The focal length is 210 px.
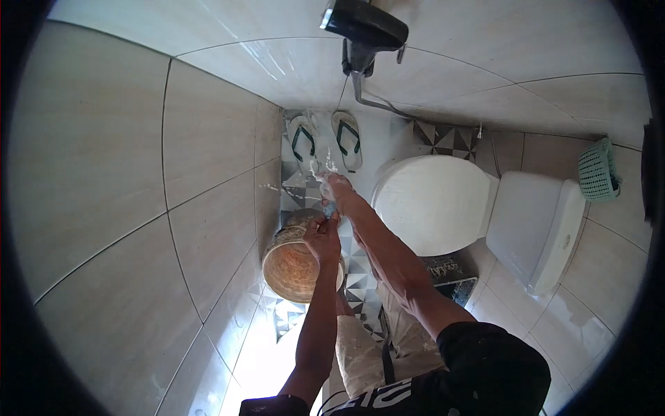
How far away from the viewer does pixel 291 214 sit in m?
1.04

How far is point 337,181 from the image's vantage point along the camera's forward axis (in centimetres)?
47.6

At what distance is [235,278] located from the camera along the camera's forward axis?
0.48 m

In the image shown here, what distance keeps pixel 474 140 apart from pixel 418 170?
0.69 m

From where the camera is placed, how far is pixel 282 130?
37.66 inches

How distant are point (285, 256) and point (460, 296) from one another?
1008 millimetres

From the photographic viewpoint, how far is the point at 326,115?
94.0cm

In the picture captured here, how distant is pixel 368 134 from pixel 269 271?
0.75 meters

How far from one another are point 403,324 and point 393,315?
5.9 centimetres

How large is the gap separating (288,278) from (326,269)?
0.53 meters

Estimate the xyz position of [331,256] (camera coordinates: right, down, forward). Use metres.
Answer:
(-0.003, 0.172, 0.423)

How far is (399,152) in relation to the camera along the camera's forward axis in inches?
39.48

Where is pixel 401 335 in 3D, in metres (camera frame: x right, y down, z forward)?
(0.190, 0.445, 0.443)

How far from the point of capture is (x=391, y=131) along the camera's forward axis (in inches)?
38.35

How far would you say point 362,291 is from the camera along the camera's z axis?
115.0 cm

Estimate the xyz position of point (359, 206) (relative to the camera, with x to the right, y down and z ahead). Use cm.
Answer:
(5.7, 6.6, 44.8)

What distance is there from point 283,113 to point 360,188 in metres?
0.52

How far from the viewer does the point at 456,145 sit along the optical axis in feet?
3.16
